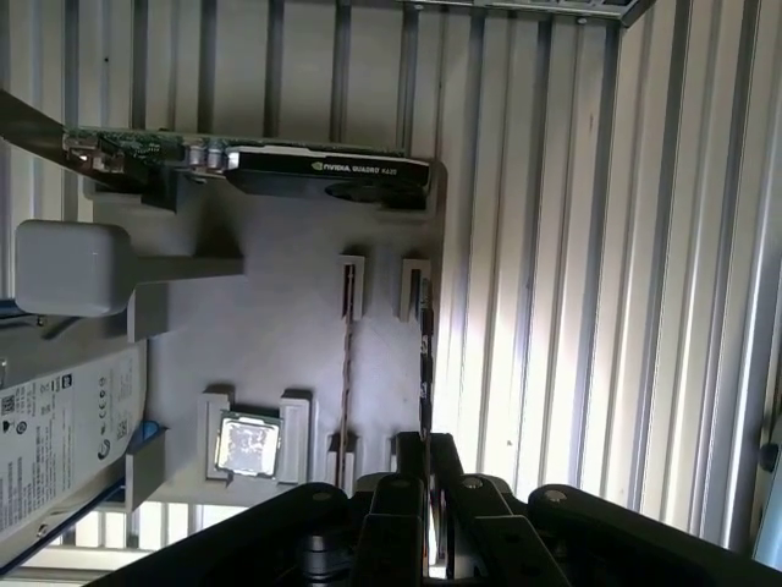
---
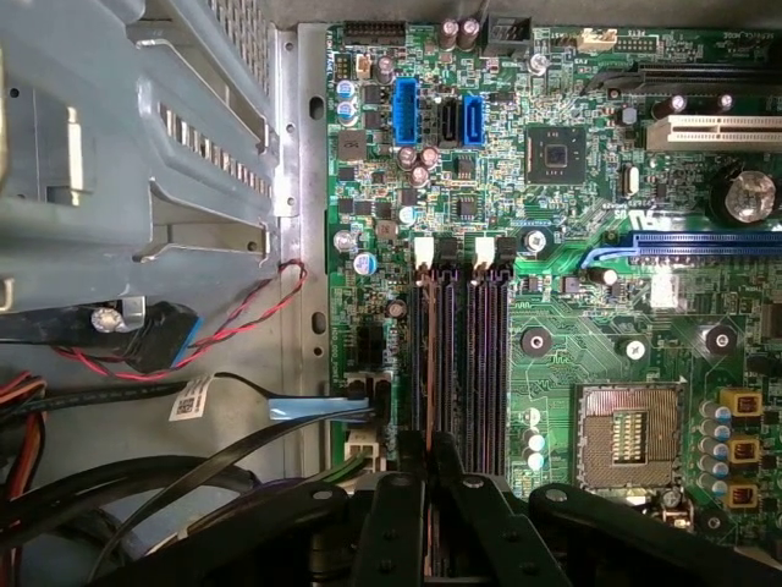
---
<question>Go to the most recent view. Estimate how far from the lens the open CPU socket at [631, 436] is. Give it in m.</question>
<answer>0.191 m.</answer>
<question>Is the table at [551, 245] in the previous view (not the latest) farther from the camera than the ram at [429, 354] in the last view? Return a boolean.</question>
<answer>True</answer>
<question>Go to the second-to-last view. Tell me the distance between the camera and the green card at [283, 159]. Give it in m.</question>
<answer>0.205 m.</answer>
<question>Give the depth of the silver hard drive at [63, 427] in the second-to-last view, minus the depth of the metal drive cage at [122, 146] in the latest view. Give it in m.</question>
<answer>0.145 m.</answer>
